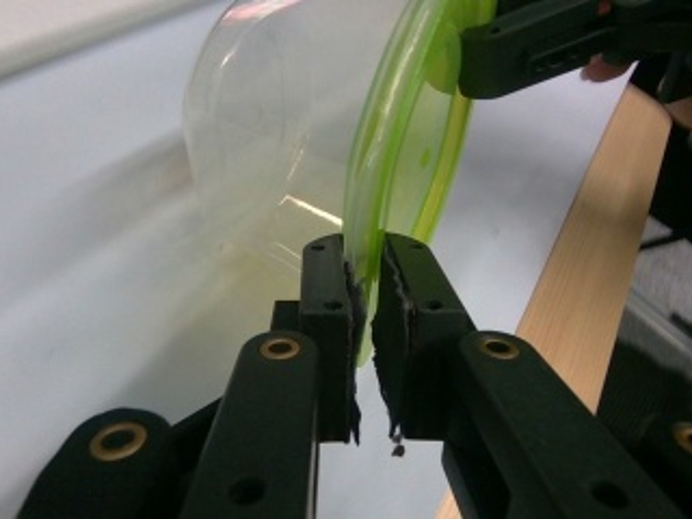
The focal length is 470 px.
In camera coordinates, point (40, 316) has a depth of 13.1 centimeters.
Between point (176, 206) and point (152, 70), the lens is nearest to point (176, 206).
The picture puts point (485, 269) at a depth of 20.7 centimeters.
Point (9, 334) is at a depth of 12.5 centimeters.
